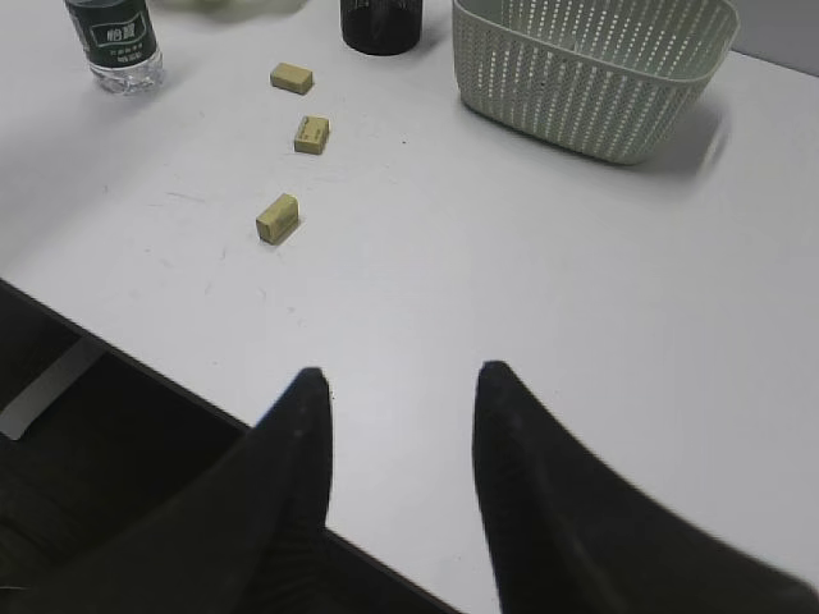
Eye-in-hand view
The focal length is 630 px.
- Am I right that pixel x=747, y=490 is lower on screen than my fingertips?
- yes
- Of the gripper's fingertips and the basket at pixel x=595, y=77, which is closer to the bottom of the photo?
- the gripper's fingertips
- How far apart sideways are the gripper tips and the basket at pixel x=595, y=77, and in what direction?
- 141 mm right
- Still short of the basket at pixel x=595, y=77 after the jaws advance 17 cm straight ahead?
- yes
